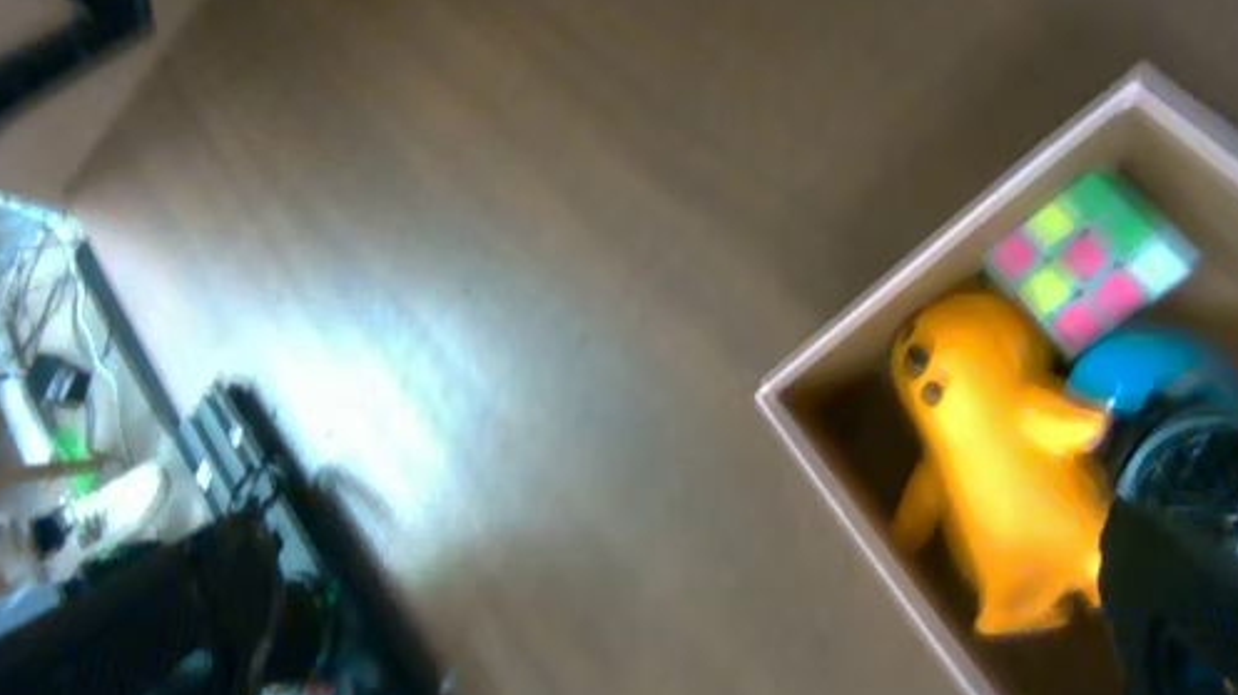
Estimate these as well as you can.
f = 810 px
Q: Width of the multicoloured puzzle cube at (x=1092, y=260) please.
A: 6.4 cm
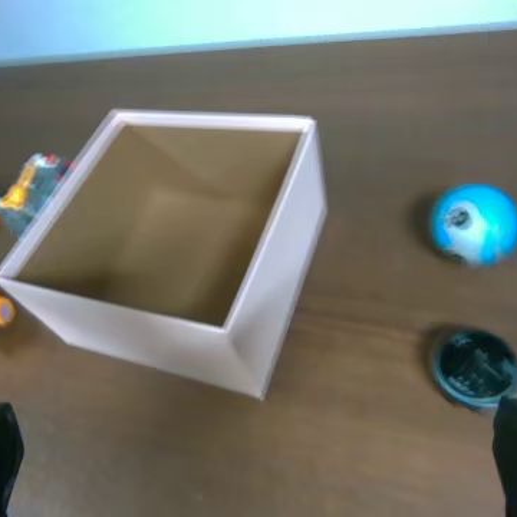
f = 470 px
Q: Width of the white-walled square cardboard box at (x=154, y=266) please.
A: 21.3 cm
